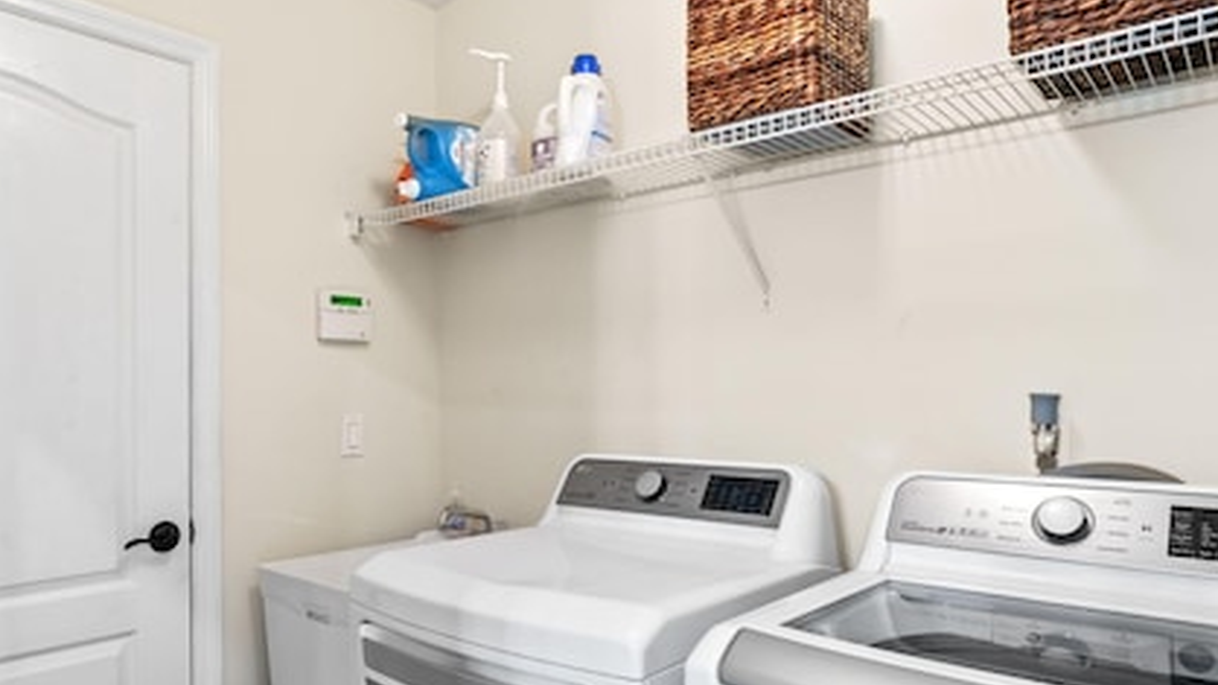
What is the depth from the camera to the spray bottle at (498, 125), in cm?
216.8
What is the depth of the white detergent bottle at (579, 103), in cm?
194.2
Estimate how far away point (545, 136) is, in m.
2.109
